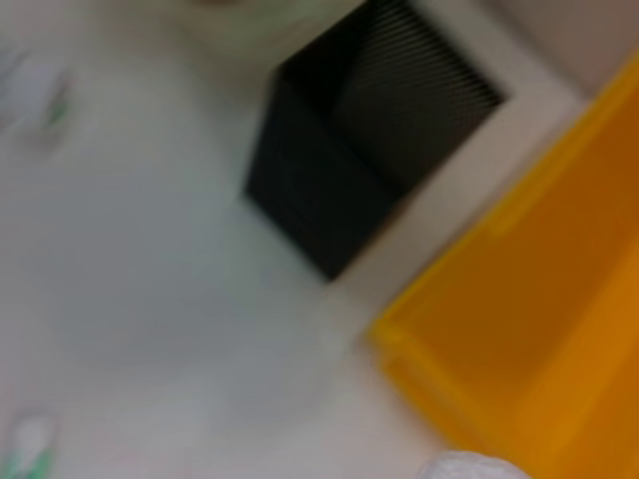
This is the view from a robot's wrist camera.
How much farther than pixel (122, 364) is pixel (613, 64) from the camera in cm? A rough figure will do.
That's about 10 centimeters.
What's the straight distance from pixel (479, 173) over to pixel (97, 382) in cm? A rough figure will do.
About 24 centimeters.
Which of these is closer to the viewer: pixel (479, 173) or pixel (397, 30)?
Pixel (397, 30).
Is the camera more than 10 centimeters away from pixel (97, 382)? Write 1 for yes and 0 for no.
1
